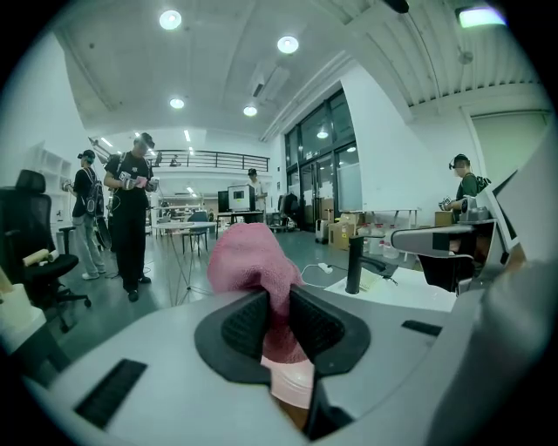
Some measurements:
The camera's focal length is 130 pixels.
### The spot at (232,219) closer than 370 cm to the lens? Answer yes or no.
yes

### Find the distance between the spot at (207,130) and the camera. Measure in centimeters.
I'd estimate 456.8 cm.

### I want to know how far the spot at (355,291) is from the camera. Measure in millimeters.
I'd estimate 339 mm.

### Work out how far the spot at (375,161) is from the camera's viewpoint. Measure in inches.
Close to 89.1 in.

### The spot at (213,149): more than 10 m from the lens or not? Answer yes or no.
no

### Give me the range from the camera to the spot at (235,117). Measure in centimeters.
The spot at (235,117) sits about 443.1 cm away.

